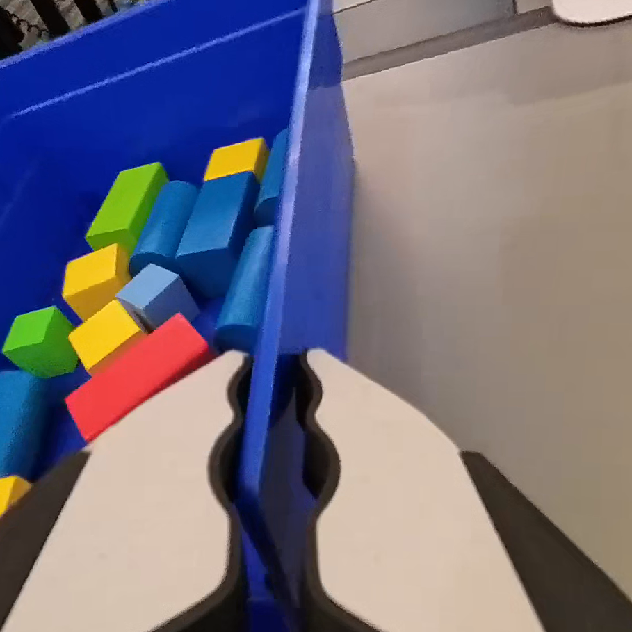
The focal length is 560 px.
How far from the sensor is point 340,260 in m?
0.228

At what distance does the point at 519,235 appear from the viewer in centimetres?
26.0

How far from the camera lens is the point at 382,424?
100 mm

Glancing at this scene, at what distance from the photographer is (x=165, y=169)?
1.151 feet

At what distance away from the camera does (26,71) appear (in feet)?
1.042

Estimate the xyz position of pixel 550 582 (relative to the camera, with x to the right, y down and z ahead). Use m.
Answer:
(0.030, 0.035, 0.070)

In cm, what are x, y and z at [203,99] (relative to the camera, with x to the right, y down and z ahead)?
(-6.2, -11.3, 32.2)

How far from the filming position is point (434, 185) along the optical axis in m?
0.304

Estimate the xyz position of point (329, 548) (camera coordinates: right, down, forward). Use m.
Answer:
(0.002, 0.032, 0.073)

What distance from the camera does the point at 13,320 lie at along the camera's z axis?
29.6 cm

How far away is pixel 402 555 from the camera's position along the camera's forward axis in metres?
0.073

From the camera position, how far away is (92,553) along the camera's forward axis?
7.0cm
